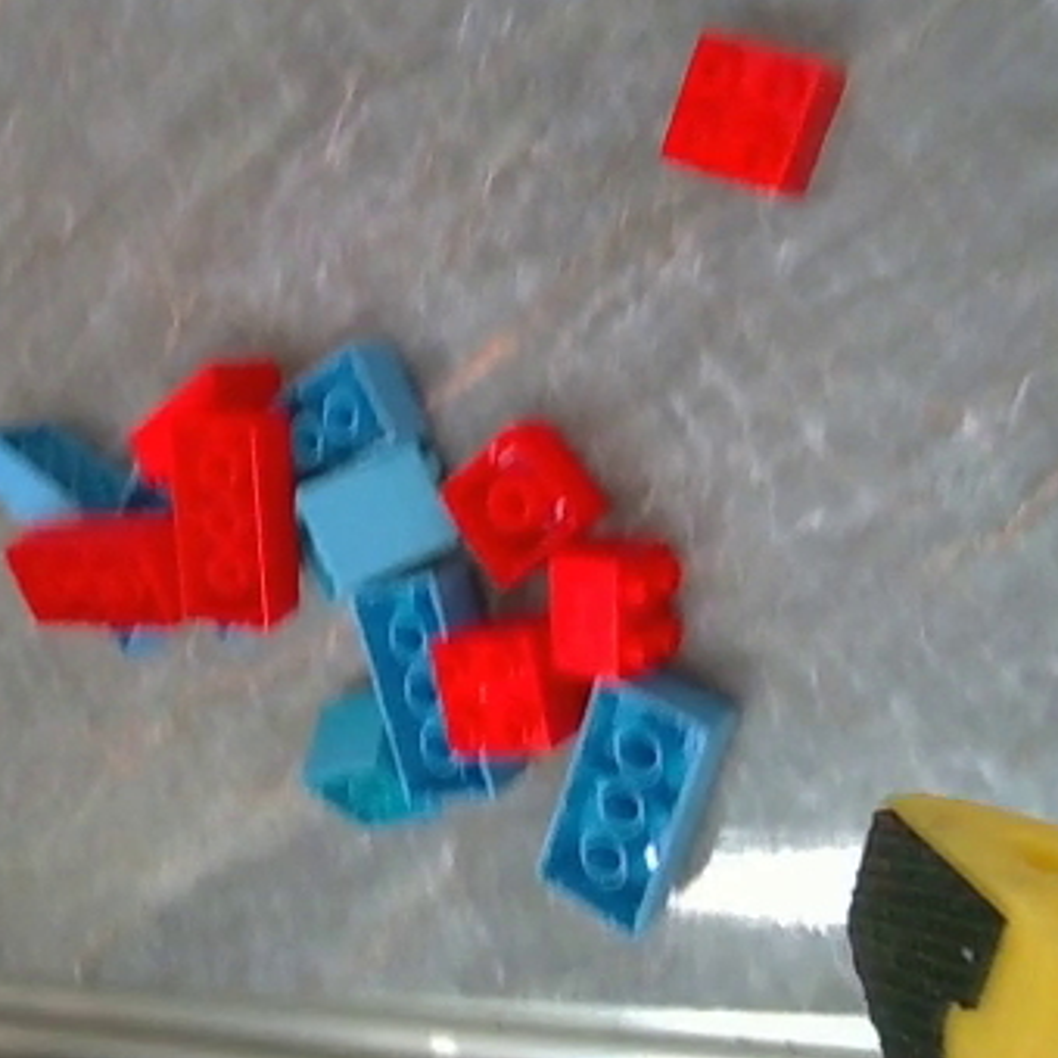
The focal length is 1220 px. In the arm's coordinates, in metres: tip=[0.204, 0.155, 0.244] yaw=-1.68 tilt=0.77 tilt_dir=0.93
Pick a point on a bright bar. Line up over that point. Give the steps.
Bright bar: pixel (384, 1043)
Going straight down, the gripper lands at: (1022, 477)
Error right in the image ≈ -0.178 m
Error up in the image ≈ -0.208 m
Image right, in the arm's axes = (cos(yaw), sin(yaw)) = (cos(-1.68), sin(-1.68)) = (-0.109, -0.994)
Image up, in the arm's axes = (-sin(yaw), cos(yaw)) = (0.994, -0.109)
Move = error right × image right + error up × image up = -0.178 × (-0.109, -0.994) + (-0.208) × (0.994, -0.109) = (-0.187, 0.200) m
Target = tip + move = (0.204, 0.155) + (-0.187, 0.200) = (0.017, 0.355) m
Distance to move = √((-0.187)² + 0.200²) = 0.274 m
Already lined up (within 0.02 m)? 0.274 ≥ 0.02, so no
